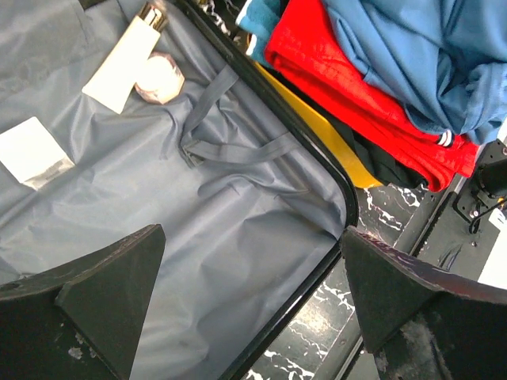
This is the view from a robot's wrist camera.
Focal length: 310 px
**Which way should the wrist camera pan, left or right, to push the red garment at pixel (x=348, y=71) out of the image soonest?**
Left

**From the camera's own point of view, is the cream tube at pixel (x=127, y=63) toward its left or right?**
Left

